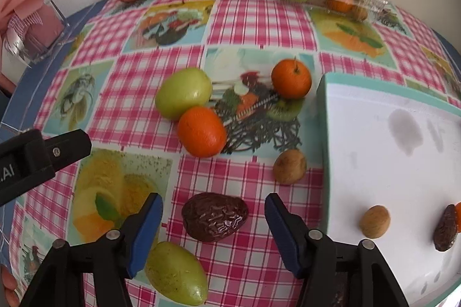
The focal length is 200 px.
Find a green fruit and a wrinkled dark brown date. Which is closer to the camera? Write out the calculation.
Green fruit: at (189, 87), depth ≈ 14.7 cm
Wrinkled dark brown date: at (212, 216), depth ≈ 11.9 cm
Compare the depths: 11.9 < 14.7
Closer: wrinkled dark brown date
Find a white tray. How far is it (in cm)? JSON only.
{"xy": [353, 126], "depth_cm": 14.2}
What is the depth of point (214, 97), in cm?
18.0
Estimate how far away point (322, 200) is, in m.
0.129
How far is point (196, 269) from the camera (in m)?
0.111
